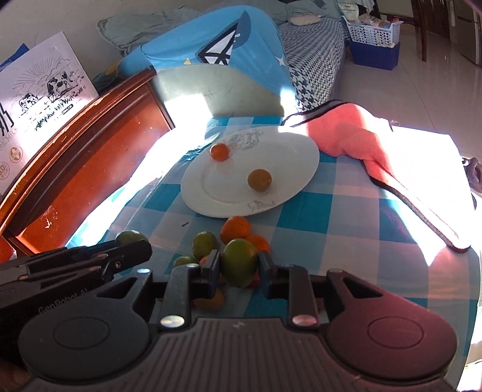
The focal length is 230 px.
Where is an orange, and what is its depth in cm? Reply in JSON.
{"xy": [236, 226], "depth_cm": 22.9}
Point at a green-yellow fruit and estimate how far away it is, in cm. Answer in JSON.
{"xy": [240, 255], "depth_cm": 13.5}
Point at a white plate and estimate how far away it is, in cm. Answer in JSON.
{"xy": [216, 189], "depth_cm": 31.4}
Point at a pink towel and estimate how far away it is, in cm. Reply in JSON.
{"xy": [419, 165], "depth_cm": 19.9}
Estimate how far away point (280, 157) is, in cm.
31.8
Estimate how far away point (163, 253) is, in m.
0.271
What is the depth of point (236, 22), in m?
0.295
